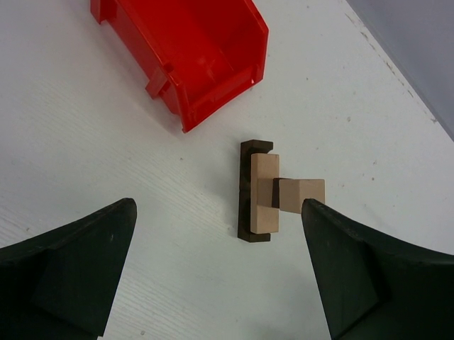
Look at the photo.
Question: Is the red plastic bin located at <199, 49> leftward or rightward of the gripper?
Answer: left

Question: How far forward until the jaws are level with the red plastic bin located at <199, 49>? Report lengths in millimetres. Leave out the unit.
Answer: 251

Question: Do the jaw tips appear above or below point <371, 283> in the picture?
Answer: above

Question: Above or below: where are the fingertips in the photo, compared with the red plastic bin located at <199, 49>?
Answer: below

